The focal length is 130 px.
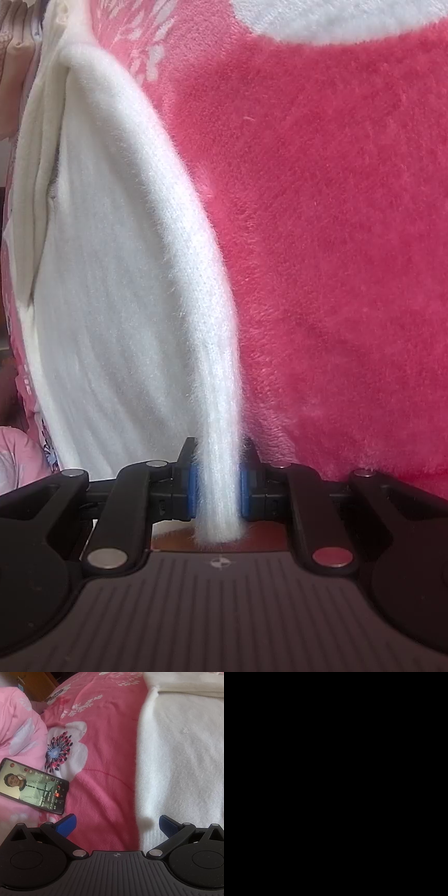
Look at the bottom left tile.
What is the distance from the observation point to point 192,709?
0.625 ft

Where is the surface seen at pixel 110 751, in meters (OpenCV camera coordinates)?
(-0.004, -0.058, 0.228)

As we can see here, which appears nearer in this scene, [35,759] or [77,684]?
[35,759]

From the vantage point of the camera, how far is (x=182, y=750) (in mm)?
171

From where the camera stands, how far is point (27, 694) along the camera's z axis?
1176 mm

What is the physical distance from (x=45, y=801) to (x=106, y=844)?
0.134m

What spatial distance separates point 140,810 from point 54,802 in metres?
0.158

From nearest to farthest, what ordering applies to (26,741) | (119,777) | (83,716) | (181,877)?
1. (181,877)
2. (119,777)
3. (26,741)
4. (83,716)

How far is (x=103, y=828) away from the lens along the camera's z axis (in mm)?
179

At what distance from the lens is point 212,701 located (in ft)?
0.588

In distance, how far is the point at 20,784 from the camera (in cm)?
19.6

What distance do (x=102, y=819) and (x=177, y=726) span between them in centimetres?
19.9

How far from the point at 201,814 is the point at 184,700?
24.1cm

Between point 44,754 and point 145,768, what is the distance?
0.242m

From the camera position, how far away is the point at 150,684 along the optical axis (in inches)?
9.10

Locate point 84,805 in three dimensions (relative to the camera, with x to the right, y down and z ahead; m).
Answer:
(-0.046, 0.036, 0.208)

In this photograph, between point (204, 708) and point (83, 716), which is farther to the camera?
point (83, 716)

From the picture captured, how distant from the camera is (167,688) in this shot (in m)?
0.219

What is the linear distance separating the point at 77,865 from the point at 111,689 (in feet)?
1.463

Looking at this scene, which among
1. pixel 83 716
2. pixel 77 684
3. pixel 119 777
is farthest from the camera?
pixel 77 684

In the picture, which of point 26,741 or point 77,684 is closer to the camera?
point 26,741

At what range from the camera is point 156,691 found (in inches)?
8.76

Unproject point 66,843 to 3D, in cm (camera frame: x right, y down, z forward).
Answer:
(-2.8, 3.6, 7.0)
